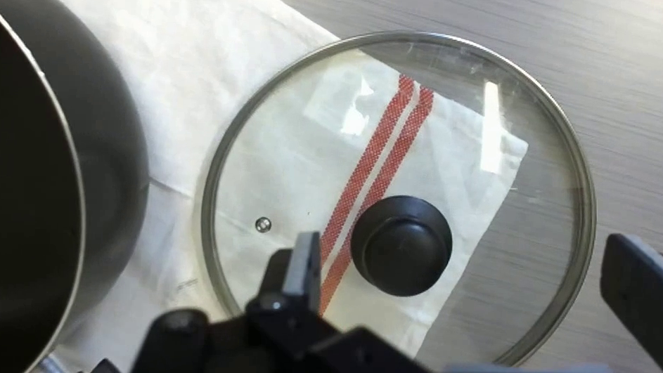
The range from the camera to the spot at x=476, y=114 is 31.3 cm.
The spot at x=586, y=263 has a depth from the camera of 32.0 cm.
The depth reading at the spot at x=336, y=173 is 32.9 cm.
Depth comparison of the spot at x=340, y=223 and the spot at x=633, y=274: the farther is the spot at x=340, y=223.
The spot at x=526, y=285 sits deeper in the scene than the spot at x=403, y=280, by 5.3 cm.
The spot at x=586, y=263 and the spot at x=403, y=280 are 13.0 cm apart.
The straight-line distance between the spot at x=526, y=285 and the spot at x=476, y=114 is 12.0 cm.
